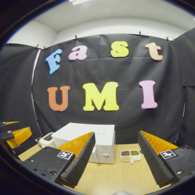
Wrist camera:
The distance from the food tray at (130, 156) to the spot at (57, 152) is 64 cm.
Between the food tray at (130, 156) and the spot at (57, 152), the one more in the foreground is the spot at (57, 152).
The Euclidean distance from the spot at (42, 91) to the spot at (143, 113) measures 124 cm.
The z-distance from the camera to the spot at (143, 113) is 74 cm.
